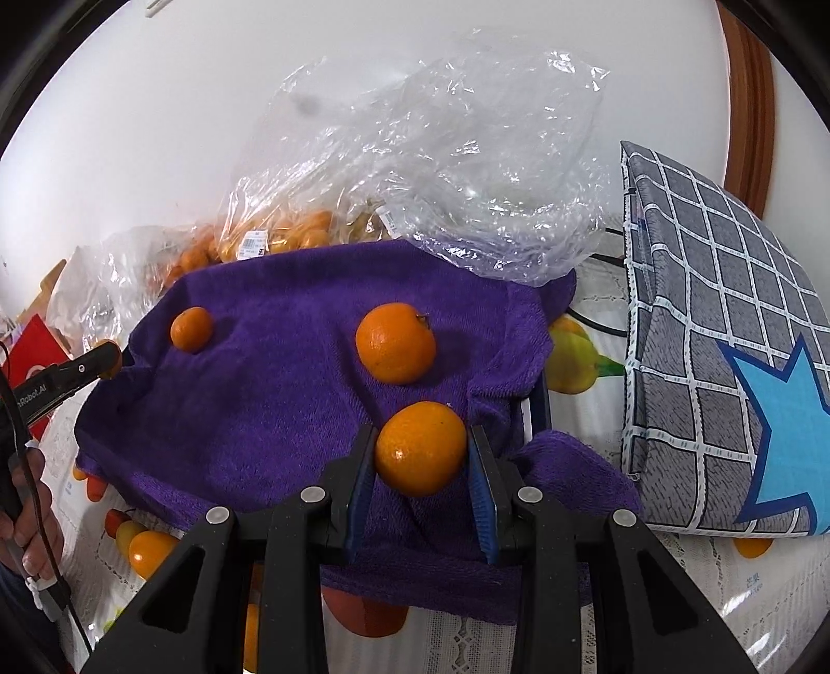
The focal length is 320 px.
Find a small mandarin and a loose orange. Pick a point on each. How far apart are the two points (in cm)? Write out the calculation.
Small mandarin: at (191, 329), depth ≈ 20.9 cm
Loose orange: at (395, 343), depth ≈ 15.0 cm
Difference in the image plane ≈ 17.3 cm
Depth difference = 20.9 - 15.0 = 5.9 cm
Distance = sqrt(difference in the image plane^2 + depth difference^2) = sqrt(17.3^2 + 5.9^2) = 18.3 cm
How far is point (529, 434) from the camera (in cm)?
12.8
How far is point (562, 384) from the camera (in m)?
0.17
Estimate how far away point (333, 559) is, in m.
0.06
